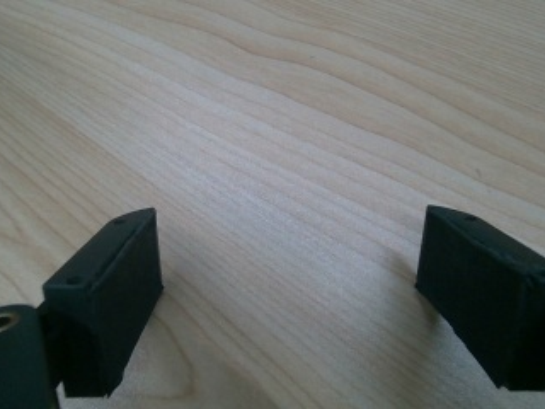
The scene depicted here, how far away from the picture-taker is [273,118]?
0.463 feet

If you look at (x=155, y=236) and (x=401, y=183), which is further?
(x=401, y=183)

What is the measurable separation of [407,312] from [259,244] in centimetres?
4.7

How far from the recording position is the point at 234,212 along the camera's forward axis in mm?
121

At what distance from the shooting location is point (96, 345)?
62 millimetres

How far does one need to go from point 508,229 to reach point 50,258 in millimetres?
145

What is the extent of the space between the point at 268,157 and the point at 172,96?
4.8 cm

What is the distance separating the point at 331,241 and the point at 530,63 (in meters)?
0.125

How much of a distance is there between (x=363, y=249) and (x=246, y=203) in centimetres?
4.0

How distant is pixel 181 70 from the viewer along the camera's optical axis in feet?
0.500

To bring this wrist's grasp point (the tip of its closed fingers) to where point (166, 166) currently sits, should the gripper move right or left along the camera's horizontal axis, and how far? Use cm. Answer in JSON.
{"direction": "left", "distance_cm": 4.2}

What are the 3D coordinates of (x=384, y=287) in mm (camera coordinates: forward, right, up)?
(110, 33, -24)

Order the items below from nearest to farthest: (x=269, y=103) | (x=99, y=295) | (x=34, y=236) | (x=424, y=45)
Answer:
(x=99, y=295) < (x=34, y=236) < (x=269, y=103) < (x=424, y=45)

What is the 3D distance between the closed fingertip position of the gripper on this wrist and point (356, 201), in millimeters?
27

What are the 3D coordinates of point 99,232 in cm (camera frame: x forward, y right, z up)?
(7.6, -3.6, -0.6)

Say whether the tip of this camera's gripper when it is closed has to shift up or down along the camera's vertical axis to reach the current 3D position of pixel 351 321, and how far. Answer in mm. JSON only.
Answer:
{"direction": "down", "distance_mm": 26}

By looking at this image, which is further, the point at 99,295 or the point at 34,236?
the point at 34,236

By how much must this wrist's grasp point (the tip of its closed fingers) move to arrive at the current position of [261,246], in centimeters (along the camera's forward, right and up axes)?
(0.2, -0.8, -0.7)

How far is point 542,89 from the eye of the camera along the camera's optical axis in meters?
0.154

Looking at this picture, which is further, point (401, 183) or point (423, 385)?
point (401, 183)

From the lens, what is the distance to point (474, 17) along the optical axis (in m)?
0.176

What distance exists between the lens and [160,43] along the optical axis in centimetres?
16.0

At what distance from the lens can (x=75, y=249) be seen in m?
0.112

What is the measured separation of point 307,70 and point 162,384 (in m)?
0.126

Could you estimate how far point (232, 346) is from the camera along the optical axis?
0.100 m

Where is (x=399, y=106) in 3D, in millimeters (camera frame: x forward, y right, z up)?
(146, 50, 38)

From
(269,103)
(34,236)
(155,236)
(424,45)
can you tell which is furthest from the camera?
(424,45)
